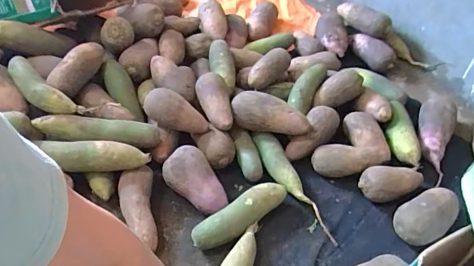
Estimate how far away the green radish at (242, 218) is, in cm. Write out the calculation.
Edge pixels: (194, 246), (282, 185)
Physical span ≈ 20.1 cm
Span in pixels = √((282 - 194)² + (246 - 185)²) = 107 px
Focal length ≈ 390 px
Distance from the camera = focal length × physical span / span in pixels = 390 × 20.1 / 107 = 73.3 cm
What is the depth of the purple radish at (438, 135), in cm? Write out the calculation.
Edge pixels: (455, 105), (435, 187)
Physical span ≈ 18.6 cm
Span in pixels = √((455 - 435)² + (187 - 105)²) = 84 px
Distance from the camera = focal length × physical span / span in pixels = 390 × 18.6 / 84 = 86.4 cm
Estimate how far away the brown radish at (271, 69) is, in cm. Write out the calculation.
Edge pixels: (248, 85), (289, 53)
Physical span ≈ 12.8 cm
Span in pixels = √((289 - 248)² + (85 - 53)²) = 52 px
Distance from the camera = focal length × physical span / span in pixels = 390 × 12.8 / 52 = 96.0 cm
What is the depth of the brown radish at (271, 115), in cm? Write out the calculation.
Edge pixels: (232, 109), (306, 117)
Physical span ≈ 16.3 cm
Span in pixels = √((306 - 232)² + (117 - 109)²) = 74 px
Distance from the camera = focal length × physical span / span in pixels = 390 × 16.3 / 74 = 85.9 cm
